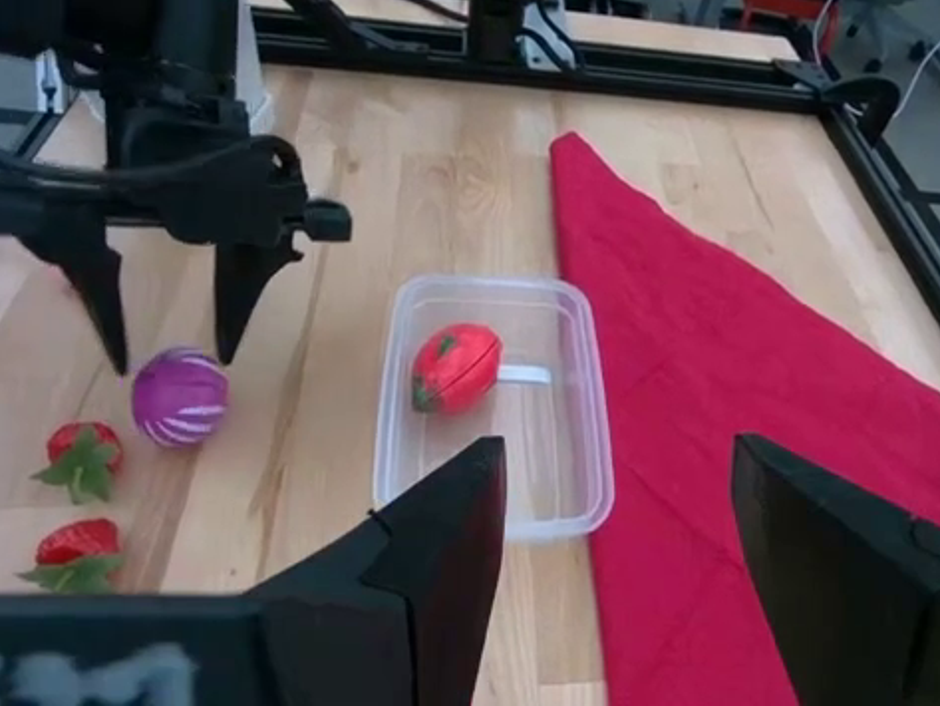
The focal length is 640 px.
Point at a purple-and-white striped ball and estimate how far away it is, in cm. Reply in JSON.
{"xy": [179, 384], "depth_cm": 33.9}
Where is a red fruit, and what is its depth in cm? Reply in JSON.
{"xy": [458, 358], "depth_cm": 37.3}
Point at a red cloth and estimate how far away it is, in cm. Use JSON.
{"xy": [726, 364], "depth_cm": 45.9}
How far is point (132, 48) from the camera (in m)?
0.283
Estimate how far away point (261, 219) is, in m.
0.298
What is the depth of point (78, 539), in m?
0.299
